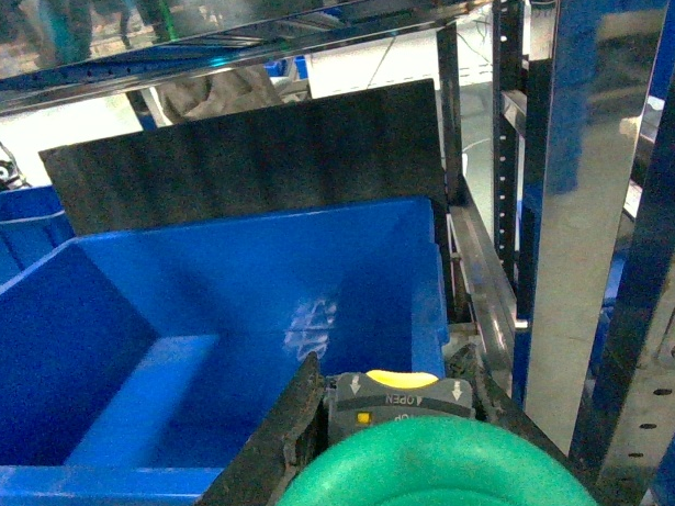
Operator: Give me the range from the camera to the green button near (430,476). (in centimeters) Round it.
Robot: 6 cm
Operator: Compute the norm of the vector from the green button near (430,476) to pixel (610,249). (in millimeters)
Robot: 202 mm
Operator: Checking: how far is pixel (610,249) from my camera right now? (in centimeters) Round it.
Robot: 22 cm
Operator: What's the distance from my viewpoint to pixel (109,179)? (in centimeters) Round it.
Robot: 55 cm
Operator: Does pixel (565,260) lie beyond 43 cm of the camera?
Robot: nope
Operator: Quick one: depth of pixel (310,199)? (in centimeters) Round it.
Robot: 51 cm
